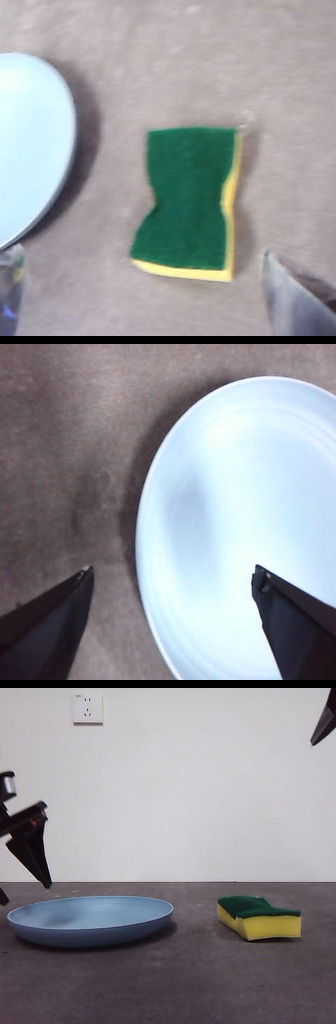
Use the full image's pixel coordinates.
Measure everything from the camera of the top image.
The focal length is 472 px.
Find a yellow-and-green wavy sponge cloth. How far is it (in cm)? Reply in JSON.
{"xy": [188, 200], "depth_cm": 31.4}
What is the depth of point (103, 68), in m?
0.432
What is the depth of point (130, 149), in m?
0.388
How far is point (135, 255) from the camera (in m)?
0.316
